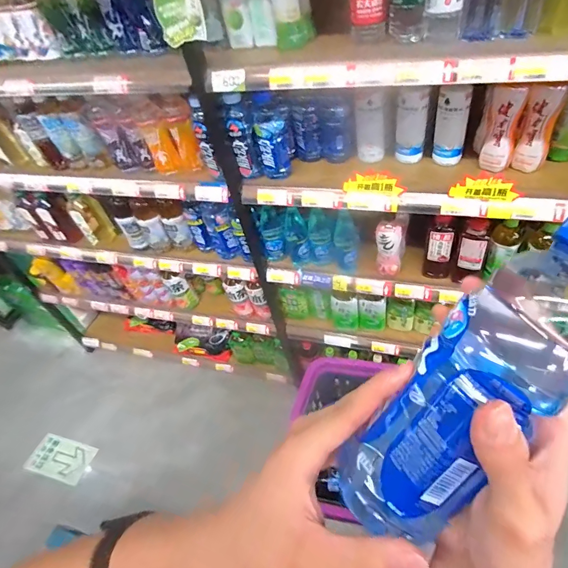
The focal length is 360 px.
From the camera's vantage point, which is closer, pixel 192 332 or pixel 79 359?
pixel 192 332

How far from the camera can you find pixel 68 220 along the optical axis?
4.254 ft

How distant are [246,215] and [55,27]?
61.9 cm

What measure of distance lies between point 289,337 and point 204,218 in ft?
1.787

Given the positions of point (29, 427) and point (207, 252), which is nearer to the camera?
point (207, 252)

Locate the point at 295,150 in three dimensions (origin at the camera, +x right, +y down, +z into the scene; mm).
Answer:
(33, -350, 895)

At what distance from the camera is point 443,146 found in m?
0.775

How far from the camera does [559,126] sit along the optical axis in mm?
666

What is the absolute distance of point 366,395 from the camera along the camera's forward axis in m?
0.215

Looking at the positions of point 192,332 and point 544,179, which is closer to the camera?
point 544,179

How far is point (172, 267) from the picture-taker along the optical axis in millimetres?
1267

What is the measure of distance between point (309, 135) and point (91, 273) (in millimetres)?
1143

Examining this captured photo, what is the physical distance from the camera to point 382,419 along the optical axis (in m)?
0.209

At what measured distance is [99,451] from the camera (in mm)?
1871

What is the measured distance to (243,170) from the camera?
33.77 inches

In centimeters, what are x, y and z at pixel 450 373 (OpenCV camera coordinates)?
(8.6, 4.5, 18.0)

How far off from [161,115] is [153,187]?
0.202 m

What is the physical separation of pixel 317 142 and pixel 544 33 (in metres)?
0.507

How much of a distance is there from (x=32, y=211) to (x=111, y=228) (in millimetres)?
253

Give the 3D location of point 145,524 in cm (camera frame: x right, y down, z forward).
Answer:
(-10.2, 17.9, 30.7)

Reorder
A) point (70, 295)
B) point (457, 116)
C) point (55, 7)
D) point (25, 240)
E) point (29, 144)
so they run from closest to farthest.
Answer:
point (457, 116) → point (55, 7) → point (29, 144) → point (25, 240) → point (70, 295)

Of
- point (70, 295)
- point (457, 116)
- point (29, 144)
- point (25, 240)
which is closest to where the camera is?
point (457, 116)

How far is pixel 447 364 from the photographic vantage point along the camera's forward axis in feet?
0.602
